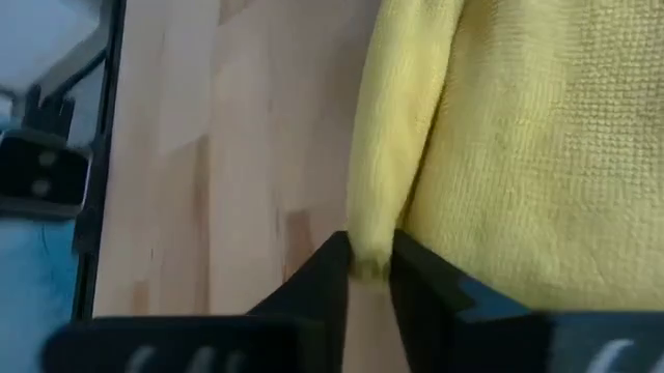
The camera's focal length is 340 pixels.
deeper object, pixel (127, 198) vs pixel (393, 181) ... pixel (127, 198)
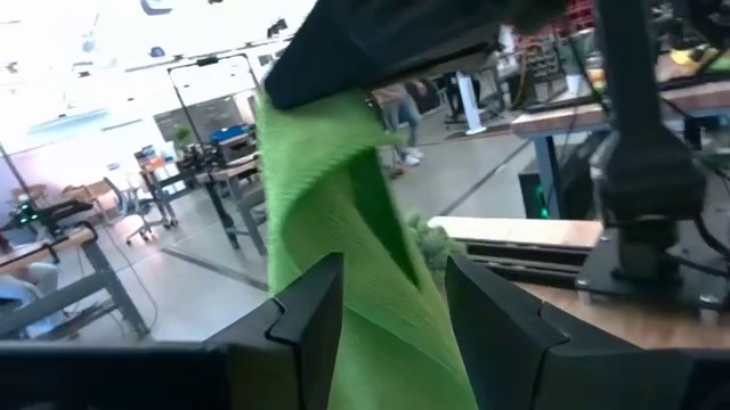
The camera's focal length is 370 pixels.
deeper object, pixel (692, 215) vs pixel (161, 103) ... pixel (161, 103)
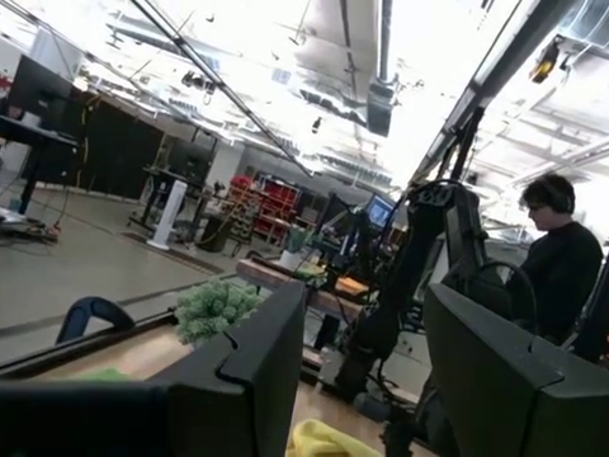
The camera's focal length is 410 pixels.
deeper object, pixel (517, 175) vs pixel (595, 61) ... pixel (517, 175)
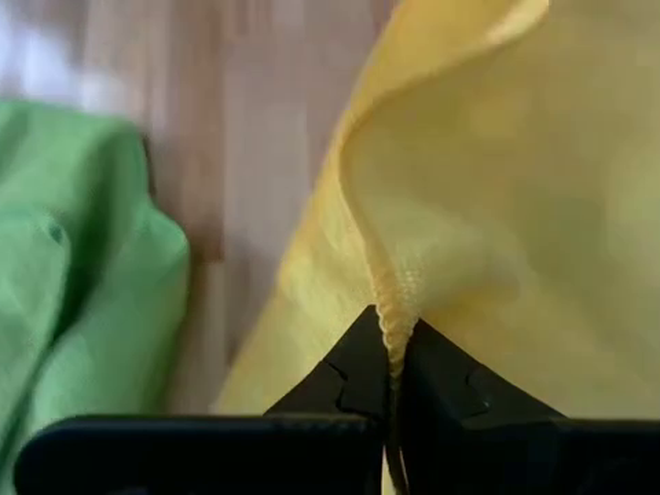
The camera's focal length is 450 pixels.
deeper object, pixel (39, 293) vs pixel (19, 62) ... pixel (19, 62)
